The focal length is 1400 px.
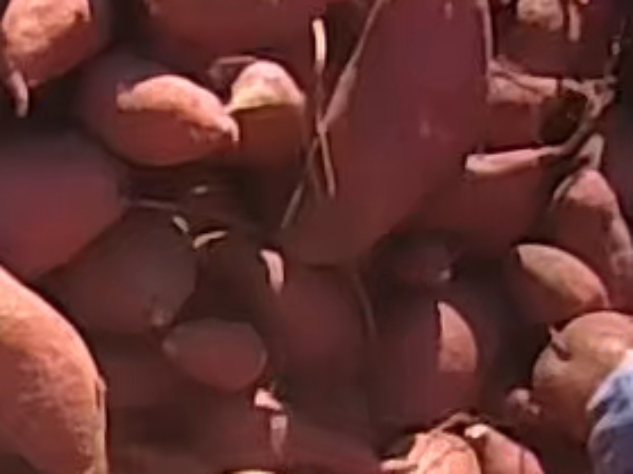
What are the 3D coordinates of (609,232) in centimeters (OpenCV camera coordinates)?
(18.2, -0.3, 88.6)

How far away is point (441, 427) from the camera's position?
2.610 feet

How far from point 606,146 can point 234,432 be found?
32.6cm

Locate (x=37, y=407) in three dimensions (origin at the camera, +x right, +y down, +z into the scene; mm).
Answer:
(-135, 83, 674)

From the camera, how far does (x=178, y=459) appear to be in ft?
2.496

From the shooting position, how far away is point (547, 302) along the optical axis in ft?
2.803

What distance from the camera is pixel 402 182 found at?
78.3 cm

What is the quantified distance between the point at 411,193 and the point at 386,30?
3.70 inches

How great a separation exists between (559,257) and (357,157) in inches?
6.05

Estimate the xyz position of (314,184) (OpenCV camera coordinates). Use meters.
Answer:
(-0.001, -0.030, 0.798)

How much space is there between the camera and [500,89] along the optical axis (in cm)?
83.3

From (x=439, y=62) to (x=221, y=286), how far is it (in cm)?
18.6

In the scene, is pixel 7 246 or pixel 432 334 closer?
pixel 7 246

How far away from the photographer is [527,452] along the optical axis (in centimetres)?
80.7

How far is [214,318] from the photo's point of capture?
2.717ft

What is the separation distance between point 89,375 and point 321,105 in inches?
8.34

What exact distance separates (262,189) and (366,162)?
11.3cm

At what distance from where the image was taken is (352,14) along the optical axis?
2.643ft

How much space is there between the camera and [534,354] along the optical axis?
2.775ft
